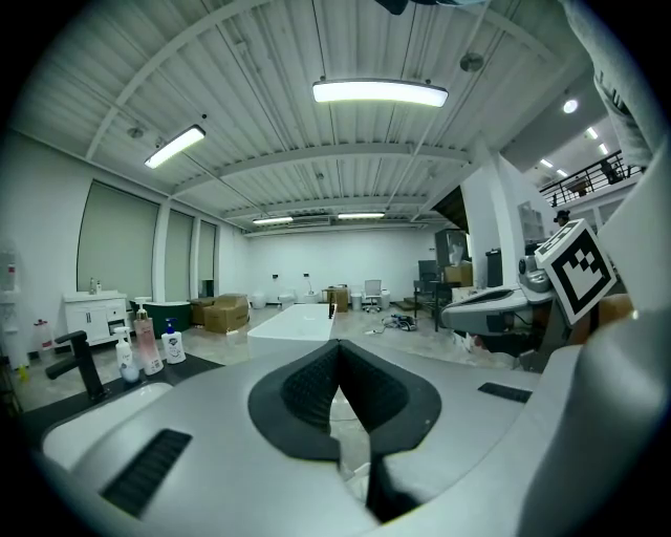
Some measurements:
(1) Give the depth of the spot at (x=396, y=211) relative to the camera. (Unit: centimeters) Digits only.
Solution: 442.3
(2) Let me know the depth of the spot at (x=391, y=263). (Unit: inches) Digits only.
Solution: 199.4
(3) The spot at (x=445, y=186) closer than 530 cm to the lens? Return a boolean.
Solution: True
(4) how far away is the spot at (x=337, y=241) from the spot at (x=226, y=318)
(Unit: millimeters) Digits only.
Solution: 3785
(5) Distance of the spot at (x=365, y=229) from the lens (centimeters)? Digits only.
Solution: 510.2
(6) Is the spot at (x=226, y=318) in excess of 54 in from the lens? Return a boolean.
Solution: True
